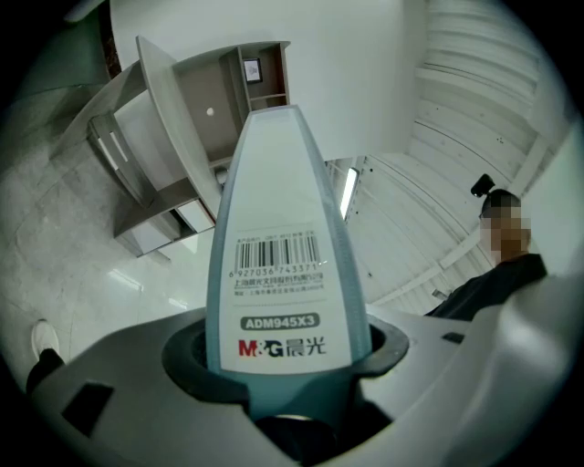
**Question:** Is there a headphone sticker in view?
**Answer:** no

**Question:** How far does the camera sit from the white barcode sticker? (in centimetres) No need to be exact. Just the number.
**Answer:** 7

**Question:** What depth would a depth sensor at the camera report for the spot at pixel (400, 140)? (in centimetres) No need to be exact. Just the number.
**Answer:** 119

